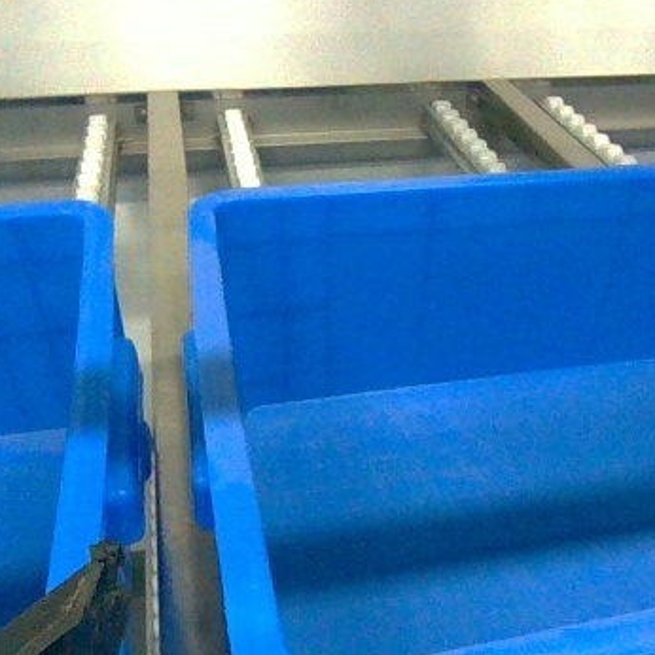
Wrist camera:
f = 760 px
Q1. How far to the side of the end effector does the blue box at x=517, y=421 lie? In m, please.
A1. right: 0.091

Q2. So how far away from us is the blue box at x=517, y=421 in this picture? In m, please. Just the number.
A2. 0.537

